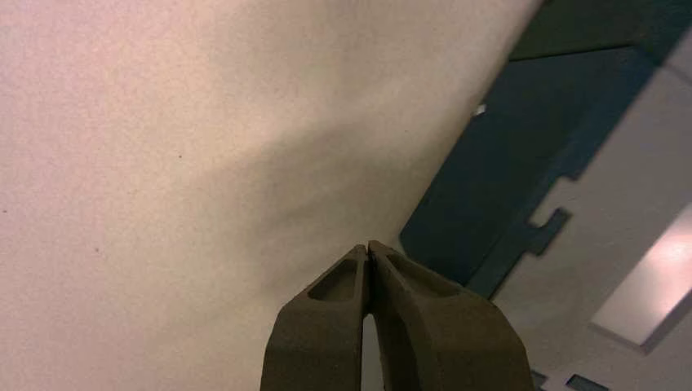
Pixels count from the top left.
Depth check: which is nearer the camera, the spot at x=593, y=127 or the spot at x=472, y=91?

the spot at x=593, y=127

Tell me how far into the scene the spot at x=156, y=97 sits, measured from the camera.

6.4 in

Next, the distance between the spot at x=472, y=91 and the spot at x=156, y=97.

5.8 in

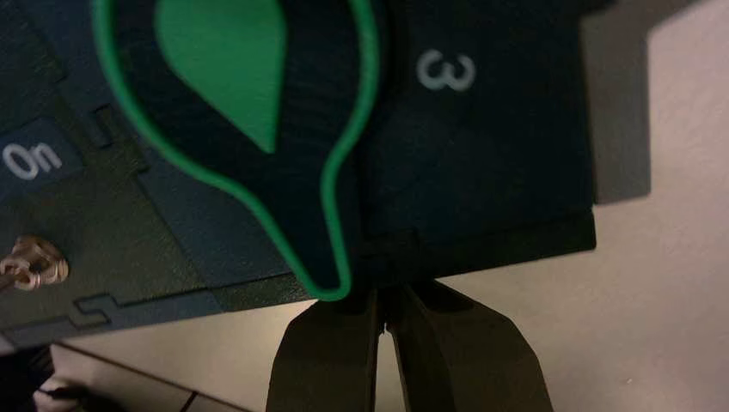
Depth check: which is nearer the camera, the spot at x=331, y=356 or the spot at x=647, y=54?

the spot at x=331, y=356

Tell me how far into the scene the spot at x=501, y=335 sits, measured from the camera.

3.0 in

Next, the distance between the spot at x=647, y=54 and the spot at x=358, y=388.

6.0 in

